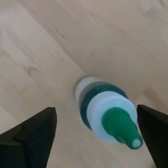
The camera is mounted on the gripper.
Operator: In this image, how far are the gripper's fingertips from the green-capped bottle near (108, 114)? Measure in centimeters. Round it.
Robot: around 2 centimeters
